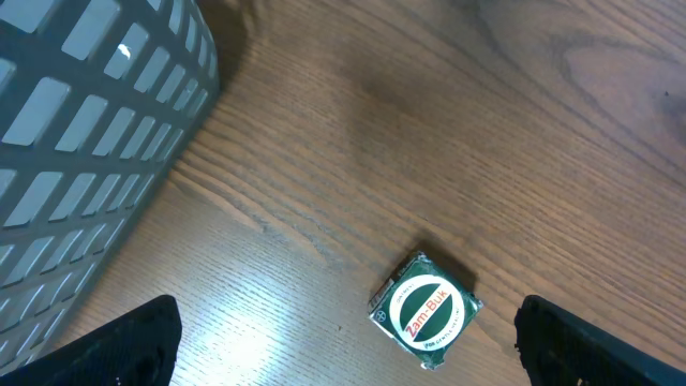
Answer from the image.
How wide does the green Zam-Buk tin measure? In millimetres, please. 65 mm
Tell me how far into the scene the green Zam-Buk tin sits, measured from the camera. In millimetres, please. 261 mm
